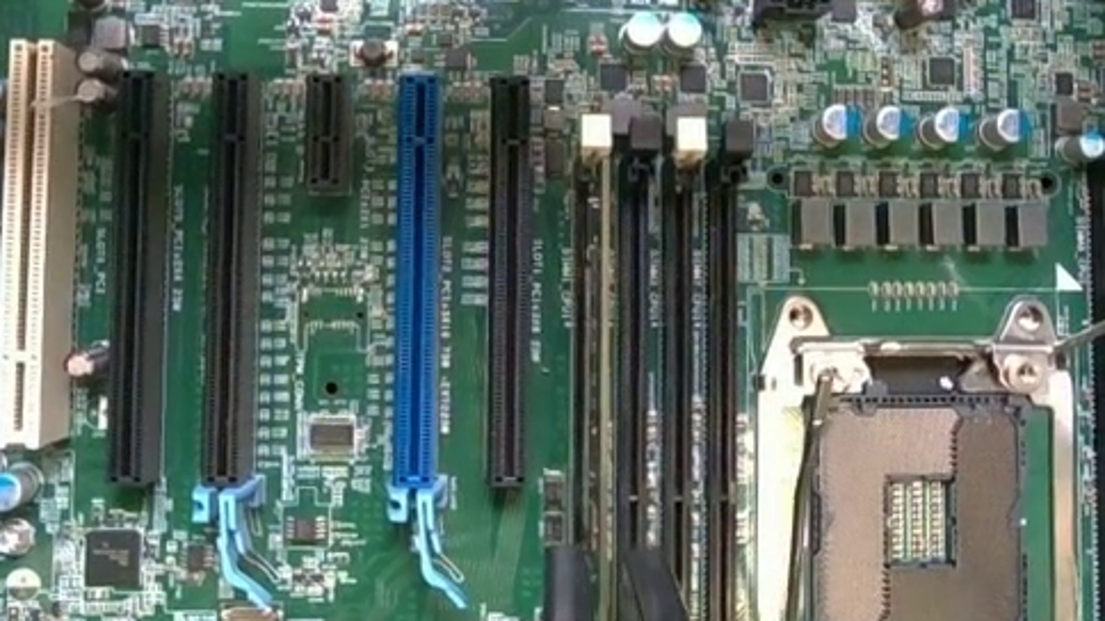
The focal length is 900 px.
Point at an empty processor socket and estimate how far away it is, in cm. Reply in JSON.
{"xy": [925, 512], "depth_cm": 21.0}
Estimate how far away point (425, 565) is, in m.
0.19
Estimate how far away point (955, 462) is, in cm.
21.1
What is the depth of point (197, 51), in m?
0.21
